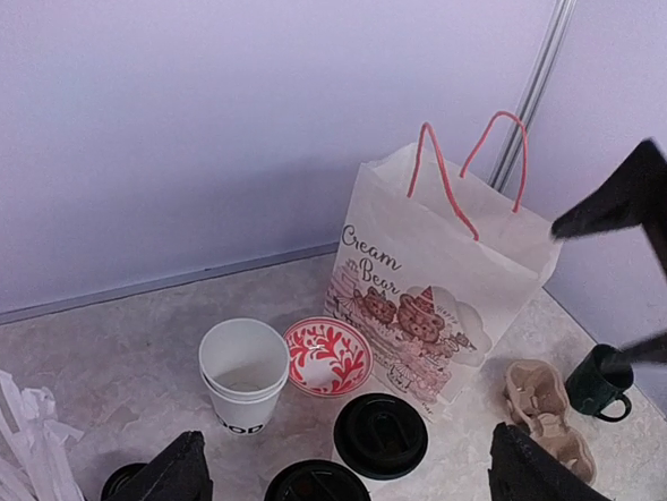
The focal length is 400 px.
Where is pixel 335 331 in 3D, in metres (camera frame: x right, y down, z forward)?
(0.003, 0.106, 0.516)

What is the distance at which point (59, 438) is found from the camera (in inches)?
7.44

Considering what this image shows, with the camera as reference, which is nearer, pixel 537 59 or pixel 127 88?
pixel 127 88

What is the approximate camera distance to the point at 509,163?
0.845 m

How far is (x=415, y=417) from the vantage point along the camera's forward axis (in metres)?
0.354

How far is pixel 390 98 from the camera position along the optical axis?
1.956 feet

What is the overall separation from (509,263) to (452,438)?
0.273 meters

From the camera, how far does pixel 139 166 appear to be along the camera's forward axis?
47.2cm

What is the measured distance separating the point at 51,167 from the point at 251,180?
287 millimetres

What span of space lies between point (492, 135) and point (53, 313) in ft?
2.851

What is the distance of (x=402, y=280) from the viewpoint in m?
0.412

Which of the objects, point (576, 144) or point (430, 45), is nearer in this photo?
point (430, 45)

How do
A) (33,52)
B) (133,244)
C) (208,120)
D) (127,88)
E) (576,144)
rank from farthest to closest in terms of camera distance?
(576,144) > (133,244) > (208,120) > (127,88) > (33,52)

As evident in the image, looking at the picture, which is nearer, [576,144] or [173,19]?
[173,19]

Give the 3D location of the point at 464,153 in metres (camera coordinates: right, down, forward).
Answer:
(0.268, -0.199, 0.773)

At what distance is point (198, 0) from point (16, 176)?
0.305 m

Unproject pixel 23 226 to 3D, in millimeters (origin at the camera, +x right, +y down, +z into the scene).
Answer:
(-415, -34, 423)

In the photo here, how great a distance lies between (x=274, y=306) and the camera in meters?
0.589

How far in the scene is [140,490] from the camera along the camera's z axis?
2.51 inches

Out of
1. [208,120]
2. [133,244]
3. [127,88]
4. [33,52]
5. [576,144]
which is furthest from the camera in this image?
[576,144]

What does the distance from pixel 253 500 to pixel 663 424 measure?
70.2cm

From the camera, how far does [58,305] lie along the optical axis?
1.644ft

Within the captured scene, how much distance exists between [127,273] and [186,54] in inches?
13.28
